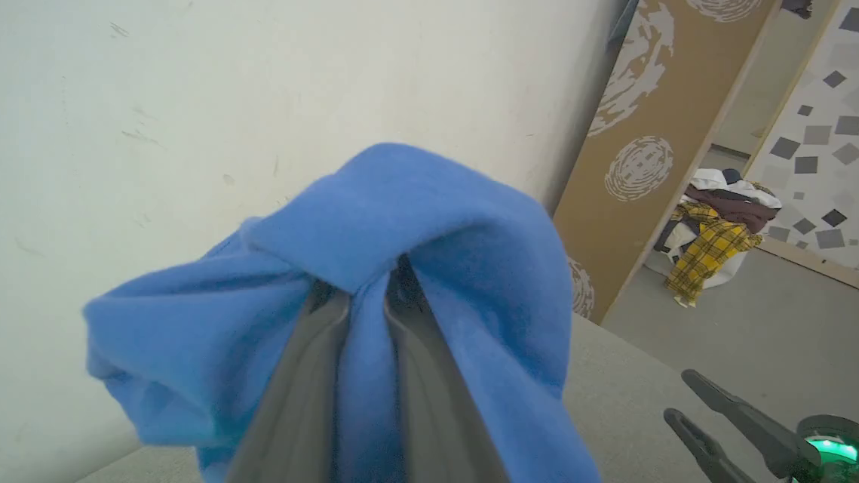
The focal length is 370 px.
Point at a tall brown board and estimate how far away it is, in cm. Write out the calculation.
Pixel: (652, 127)
Endpoints: (597, 109), (701, 159)
Span in the image = √((701 − 597)² + (159 − 109)²) = 115 px
Actual span ≈ 25.3 cm
Depth = focal length × actual span ÷ span in the image = 370 × 25.3 ÷ 115 = 81.4 cm
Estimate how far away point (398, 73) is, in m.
0.532
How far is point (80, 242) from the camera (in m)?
0.360
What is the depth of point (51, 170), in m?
0.318
